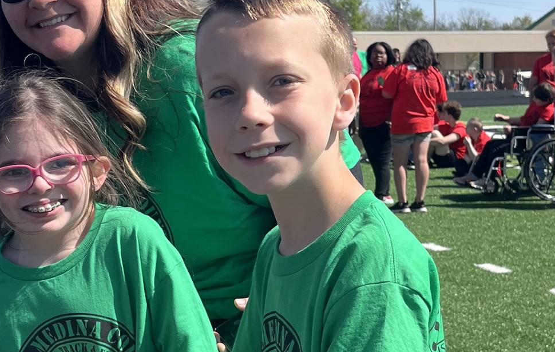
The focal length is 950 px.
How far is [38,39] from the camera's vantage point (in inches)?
87.3

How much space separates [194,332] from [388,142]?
32.5 ft

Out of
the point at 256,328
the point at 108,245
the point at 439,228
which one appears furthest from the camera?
the point at 439,228

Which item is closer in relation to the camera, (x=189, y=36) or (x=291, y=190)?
(x=291, y=190)

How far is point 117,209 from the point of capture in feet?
6.61

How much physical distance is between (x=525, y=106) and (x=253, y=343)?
37.8m

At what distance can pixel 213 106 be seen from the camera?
1284 millimetres

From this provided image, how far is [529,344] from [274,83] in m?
4.96

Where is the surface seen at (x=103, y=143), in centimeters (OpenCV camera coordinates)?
(-38, -7, 208)

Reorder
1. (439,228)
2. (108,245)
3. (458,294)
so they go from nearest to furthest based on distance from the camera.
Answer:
(108,245), (458,294), (439,228)

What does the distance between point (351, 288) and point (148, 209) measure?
1040 millimetres

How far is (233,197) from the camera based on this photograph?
80.6 inches

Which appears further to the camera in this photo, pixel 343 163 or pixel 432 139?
pixel 432 139

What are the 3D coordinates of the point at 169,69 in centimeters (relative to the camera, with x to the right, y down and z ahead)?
(-24, -23, 212)

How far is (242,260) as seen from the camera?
212 cm

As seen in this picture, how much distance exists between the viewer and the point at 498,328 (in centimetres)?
623

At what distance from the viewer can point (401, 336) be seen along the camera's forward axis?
118 cm

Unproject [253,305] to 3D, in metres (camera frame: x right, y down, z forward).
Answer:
(-0.04, 0.21, 1.53)

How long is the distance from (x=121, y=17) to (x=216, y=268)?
0.61m

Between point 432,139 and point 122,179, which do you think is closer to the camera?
point 122,179

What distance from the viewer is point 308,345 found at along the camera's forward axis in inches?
51.3

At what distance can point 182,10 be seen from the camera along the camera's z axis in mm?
2262

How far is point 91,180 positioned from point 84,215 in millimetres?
79
